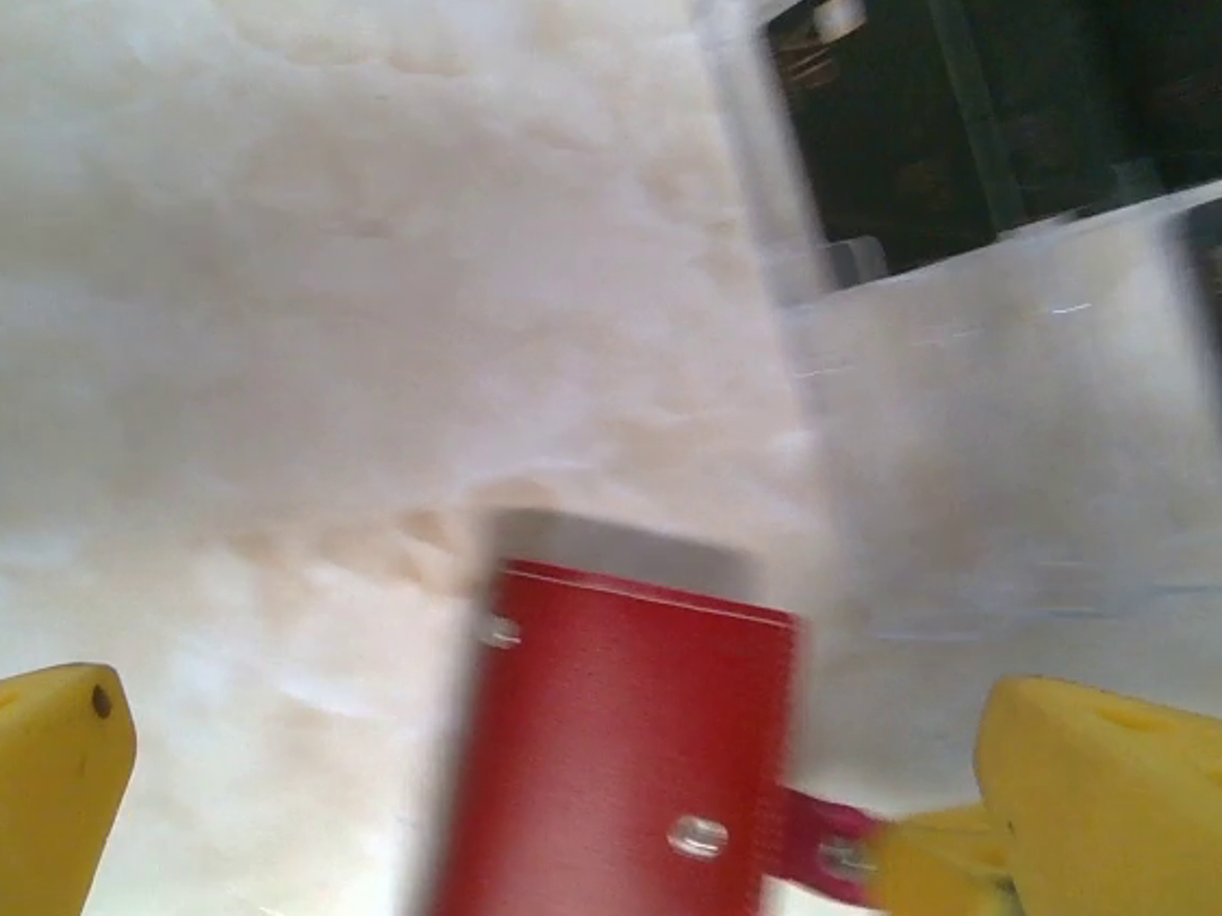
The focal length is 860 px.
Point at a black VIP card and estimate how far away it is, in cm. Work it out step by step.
Location: (858, 57)
Edges: (797, 135), (953, 89)
Size in pixels = √((953 - 797)² + (135 - 89)²) = 163 px
Real size ≈ 4.3 cm
Depth = focal length × real size / size in pixels = 860 × 4.3 / 163 = 22.7 cm
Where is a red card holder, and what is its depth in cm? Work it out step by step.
Location: (621, 754)
Edges: (466, 736), (788, 798)
Size in pixels = √((788 - 466)² + (798 - 736)²) = 328 px
Real size ≈ 7.3 cm
Depth = focal length × real size / size in pixels = 860 × 7.3 / 328 = 19.1 cm
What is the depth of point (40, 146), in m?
0.169
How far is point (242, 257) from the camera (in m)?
0.184
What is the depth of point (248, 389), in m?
0.180
